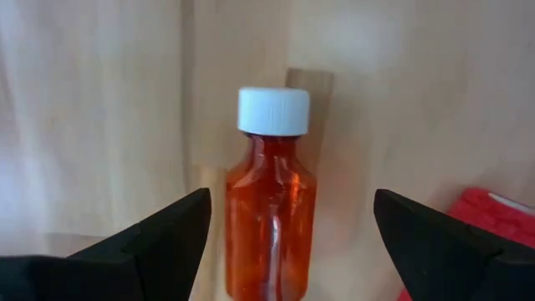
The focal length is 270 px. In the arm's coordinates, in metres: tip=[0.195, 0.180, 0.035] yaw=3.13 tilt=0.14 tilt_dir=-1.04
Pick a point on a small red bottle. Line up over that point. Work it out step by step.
Small red bottle: pixel (271, 212)
Where the gripper would land: (294, 198)
Offset right in the image ≈ -0.010 m
Offset up in the image ≈ -0.006 m
Image right, in the arm's axes = (cos(yaw), sin(yaw)) = (cos(3.13), sin(3.13)) = (-1.000, 0.012)
Image up, in the arm's axes = (-sin(yaw), cos(yaw)) = (-0.012, -1.000)
Move = offset right * image right + offset up * image up = -0.010 * (-1.000, 0.012) + (-0.006) * (-0.012, -1.000) = (0.010, 0.006) m
New position = tip + move = (0.195, 0.180) + (0.010, 0.006) = (0.205, 0.186) m
Length of the move = sqrt(0.010^2 + 0.006^2) = 0.012 m
Lined up before moving (within 0.02 m)? 0.012 < 0.02, so yes
